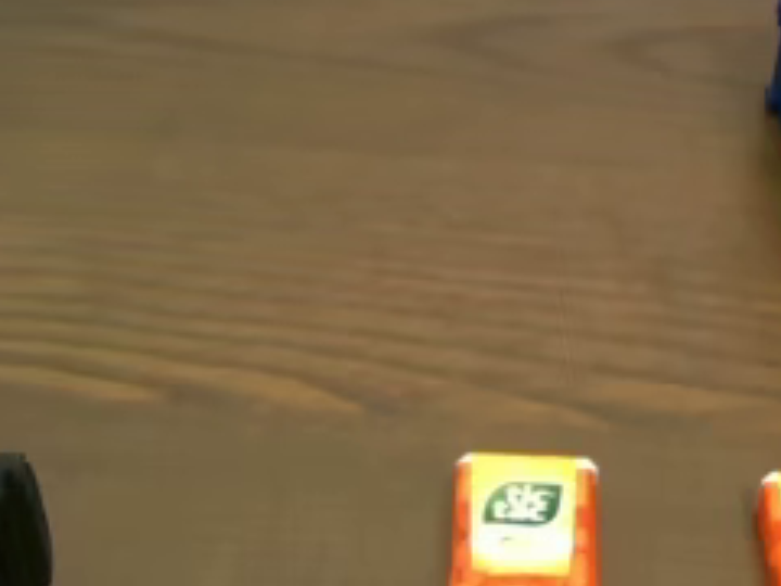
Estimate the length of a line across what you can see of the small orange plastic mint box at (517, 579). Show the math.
Actual span ≈ 3.6 cm
Edge pixels: (450, 579), (597, 579)
Span in pixels = 597 - 450 = 147 px
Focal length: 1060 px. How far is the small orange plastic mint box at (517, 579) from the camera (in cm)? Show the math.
Distance = focal length · actual span / span in pixels = 1060 · 3.6 / 147 = 26.0 cm
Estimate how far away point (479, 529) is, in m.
0.27
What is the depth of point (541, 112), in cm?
47.3
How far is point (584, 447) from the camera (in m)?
0.31
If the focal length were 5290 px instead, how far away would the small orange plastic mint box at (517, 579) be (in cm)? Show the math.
Distance = focal length · actual span / span in pixels = 5290 · 3.6 / 147 = 129.6 cm
